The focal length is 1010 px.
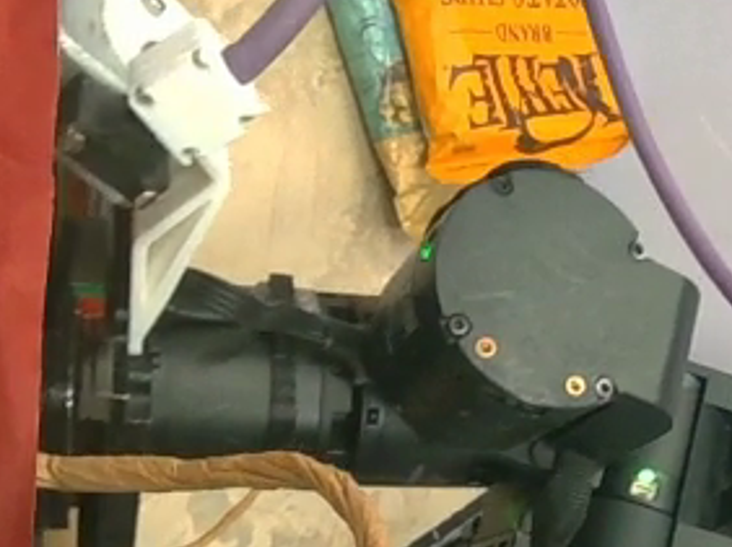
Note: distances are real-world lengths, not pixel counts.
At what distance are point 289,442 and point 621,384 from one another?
0.292 feet

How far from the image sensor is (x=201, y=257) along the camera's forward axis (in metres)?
0.51

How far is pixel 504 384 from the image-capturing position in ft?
0.68

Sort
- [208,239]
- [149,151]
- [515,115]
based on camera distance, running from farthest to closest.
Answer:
[515,115] → [208,239] → [149,151]

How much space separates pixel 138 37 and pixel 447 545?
47.9 centimetres

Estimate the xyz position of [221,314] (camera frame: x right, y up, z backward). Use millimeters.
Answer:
(-36, -11, -260)

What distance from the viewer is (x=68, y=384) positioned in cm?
22.3

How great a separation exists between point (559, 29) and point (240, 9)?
0.674 feet

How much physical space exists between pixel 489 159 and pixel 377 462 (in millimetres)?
344

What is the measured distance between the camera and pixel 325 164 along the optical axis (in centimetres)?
58.1

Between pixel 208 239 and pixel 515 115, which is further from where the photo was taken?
pixel 515 115

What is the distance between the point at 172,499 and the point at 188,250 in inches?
11.35

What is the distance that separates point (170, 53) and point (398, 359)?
0.272ft

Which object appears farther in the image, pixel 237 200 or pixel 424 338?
pixel 237 200

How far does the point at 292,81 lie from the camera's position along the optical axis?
568 mm

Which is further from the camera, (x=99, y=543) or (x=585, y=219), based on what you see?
(x=99, y=543)

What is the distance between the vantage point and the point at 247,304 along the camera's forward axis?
0.860ft

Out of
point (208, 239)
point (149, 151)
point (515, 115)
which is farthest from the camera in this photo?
point (515, 115)

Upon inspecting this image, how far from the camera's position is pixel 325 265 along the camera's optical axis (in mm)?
574

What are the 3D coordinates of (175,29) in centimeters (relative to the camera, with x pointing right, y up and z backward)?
(-3.8, 4.8, -21.4)

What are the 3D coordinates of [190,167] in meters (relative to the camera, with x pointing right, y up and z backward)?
(-0.035, 0.021, -0.215)

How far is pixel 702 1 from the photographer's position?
738mm

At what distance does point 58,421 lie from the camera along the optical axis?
21.9 centimetres
